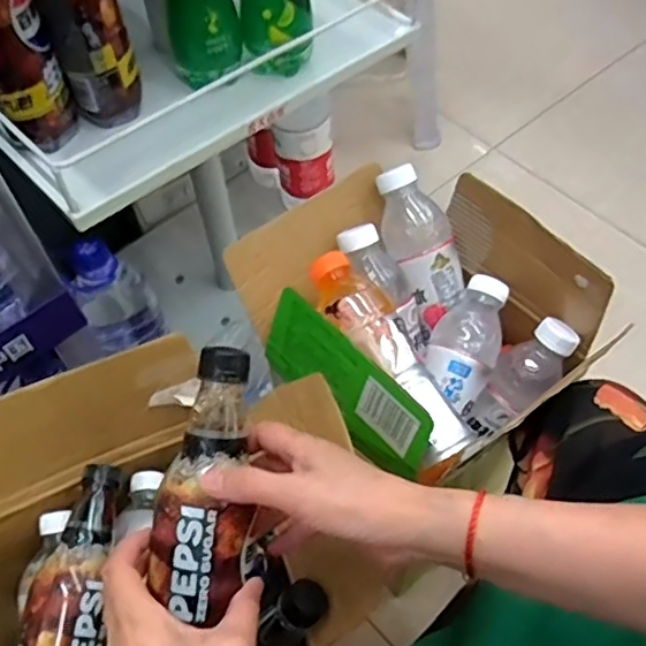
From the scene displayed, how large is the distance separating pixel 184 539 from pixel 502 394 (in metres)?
0.39

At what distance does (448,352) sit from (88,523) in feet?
1.13

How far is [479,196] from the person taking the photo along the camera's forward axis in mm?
683

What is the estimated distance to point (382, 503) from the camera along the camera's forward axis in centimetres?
35.9

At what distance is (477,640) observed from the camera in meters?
0.47

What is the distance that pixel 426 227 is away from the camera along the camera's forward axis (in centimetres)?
71.4

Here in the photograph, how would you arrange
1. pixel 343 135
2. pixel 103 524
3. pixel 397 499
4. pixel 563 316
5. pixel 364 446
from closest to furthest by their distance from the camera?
1. pixel 397 499
2. pixel 103 524
3. pixel 364 446
4. pixel 563 316
5. pixel 343 135

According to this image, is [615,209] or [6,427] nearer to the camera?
[6,427]

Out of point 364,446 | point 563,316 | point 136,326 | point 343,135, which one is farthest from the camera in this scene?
point 343,135

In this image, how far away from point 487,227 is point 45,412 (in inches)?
17.53

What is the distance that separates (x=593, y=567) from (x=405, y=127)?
120.1cm

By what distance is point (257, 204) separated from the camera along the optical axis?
3.810 ft

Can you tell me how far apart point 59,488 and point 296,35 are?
18.29 inches

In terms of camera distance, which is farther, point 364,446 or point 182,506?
point 364,446

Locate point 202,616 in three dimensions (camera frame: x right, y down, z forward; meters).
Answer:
(-0.071, 0.171, 0.389)

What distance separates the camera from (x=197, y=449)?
1.323 ft

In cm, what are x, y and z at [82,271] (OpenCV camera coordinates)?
(-22.4, -4.7, 65.6)

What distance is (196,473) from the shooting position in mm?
390

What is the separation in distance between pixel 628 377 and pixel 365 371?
2.347ft

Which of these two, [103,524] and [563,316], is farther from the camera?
[563,316]

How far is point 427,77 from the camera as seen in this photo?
4.238ft

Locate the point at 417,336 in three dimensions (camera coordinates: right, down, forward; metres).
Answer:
(0.098, 0.015, 0.704)

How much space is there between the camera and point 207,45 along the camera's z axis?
0.66 m
